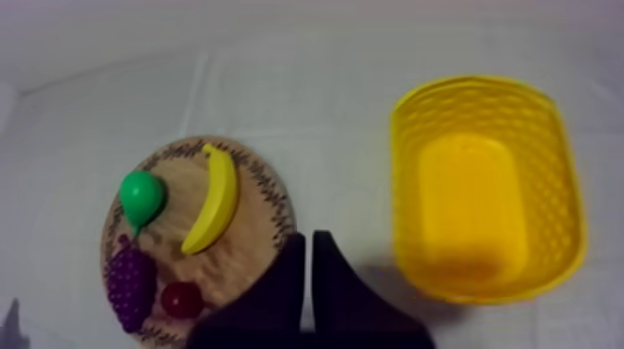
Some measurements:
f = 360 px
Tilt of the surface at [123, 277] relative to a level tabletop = 13 deg
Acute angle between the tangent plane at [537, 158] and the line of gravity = 15 deg
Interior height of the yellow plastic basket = 98 mm
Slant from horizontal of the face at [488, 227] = 1 deg
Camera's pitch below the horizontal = 63 deg
